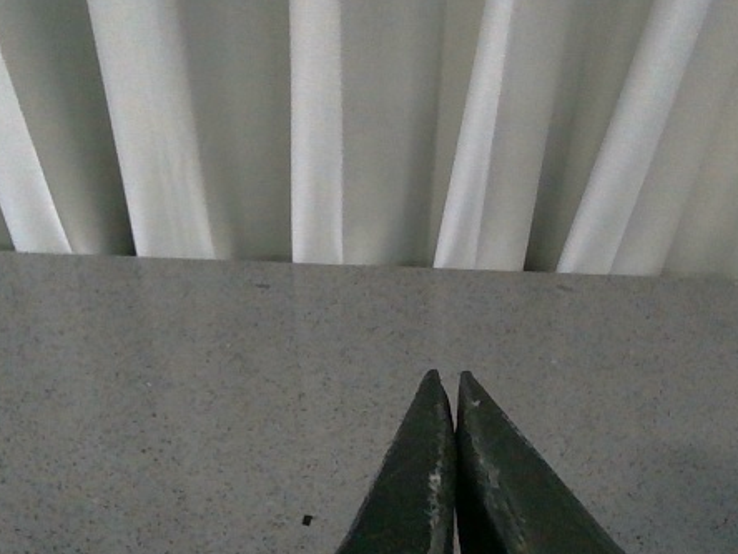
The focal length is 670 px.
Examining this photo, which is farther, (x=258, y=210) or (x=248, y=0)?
(x=258, y=210)

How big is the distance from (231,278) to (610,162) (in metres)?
0.35

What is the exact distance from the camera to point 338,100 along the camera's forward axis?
524 millimetres

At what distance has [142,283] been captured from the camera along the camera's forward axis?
24.10 inches

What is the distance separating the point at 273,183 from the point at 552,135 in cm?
25.9

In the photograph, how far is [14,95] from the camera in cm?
53.3

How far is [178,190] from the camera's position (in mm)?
594

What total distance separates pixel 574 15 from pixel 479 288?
245 millimetres

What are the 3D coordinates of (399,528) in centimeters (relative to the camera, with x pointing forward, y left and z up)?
(6.8, -0.3, -2.5)

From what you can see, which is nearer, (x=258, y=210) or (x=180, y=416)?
(x=180, y=416)

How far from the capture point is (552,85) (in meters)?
0.52

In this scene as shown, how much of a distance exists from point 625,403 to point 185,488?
1.040 ft

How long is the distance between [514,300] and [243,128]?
0.946 feet

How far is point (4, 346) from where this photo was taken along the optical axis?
536mm

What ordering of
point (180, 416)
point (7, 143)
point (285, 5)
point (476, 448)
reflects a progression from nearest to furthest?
point (476, 448)
point (180, 416)
point (285, 5)
point (7, 143)

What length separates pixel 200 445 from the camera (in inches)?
17.84

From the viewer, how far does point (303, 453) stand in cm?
44.9

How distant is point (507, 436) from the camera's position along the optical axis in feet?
0.27

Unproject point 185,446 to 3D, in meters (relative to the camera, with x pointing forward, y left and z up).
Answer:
(0.452, 0.124, -0.114)

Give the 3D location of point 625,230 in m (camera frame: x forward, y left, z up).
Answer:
(0.605, -0.236, 0.043)

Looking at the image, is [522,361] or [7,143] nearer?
[522,361]

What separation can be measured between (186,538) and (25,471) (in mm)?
123

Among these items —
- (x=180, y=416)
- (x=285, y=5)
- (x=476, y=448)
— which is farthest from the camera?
(x=285, y=5)
